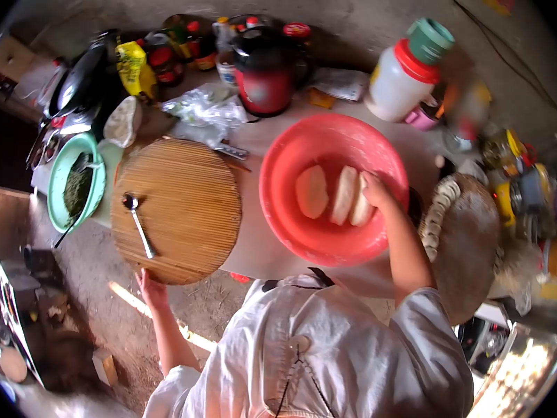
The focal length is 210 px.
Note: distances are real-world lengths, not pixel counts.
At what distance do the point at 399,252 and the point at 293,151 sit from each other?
34.4 cm

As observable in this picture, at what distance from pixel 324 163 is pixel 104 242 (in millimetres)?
1783

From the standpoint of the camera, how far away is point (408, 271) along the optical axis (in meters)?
0.31

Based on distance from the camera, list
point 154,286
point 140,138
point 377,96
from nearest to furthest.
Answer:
point 154,286 → point 377,96 → point 140,138

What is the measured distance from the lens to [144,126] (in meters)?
0.60

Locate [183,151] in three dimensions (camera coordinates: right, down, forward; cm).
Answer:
(-24.3, -14.6, 49.5)

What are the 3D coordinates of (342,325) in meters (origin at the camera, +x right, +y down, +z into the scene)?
(0.081, 0.147, 0.232)

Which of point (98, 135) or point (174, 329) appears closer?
point (174, 329)

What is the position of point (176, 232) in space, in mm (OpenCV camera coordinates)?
(-244, 58, 468)

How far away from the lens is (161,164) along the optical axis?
478mm

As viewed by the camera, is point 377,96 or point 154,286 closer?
point 154,286

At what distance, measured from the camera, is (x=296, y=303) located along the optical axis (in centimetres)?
31.6

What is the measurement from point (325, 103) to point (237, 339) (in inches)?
26.41

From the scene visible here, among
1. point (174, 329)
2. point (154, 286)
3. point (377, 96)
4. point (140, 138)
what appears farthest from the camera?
point (140, 138)

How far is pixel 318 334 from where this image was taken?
0.23 meters

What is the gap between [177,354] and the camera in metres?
0.34

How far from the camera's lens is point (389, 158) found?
0.50 metres

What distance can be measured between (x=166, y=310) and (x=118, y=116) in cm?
66.9

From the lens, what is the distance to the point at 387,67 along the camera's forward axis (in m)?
0.44

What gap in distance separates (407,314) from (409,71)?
532mm

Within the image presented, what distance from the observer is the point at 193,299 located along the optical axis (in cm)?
127.6

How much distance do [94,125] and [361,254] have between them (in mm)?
953
